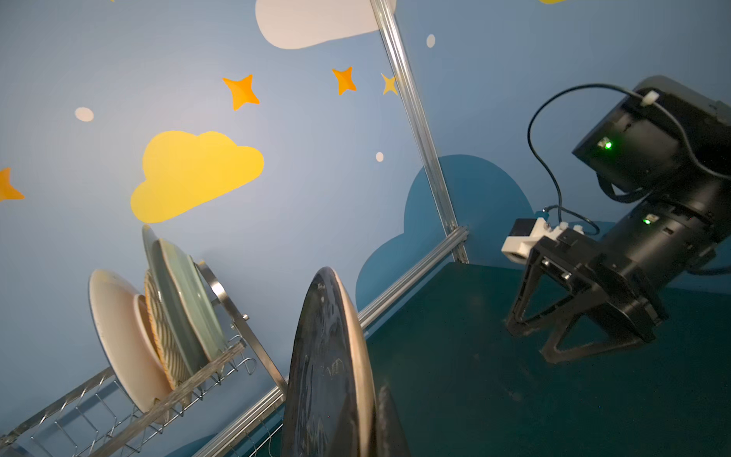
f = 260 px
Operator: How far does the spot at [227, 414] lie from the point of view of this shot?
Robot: 52.5 centimeters
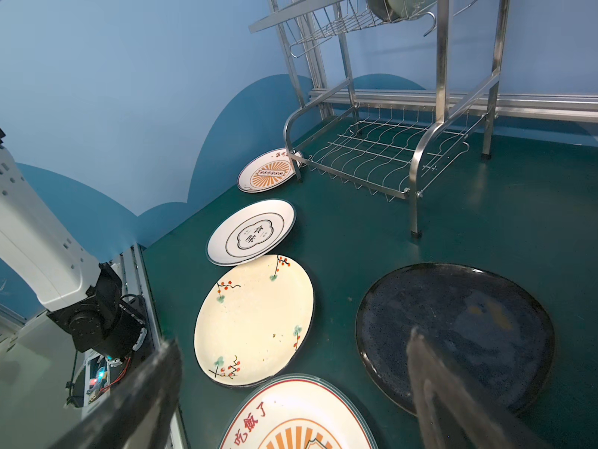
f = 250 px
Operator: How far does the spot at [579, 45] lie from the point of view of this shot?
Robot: 38.5 centimeters
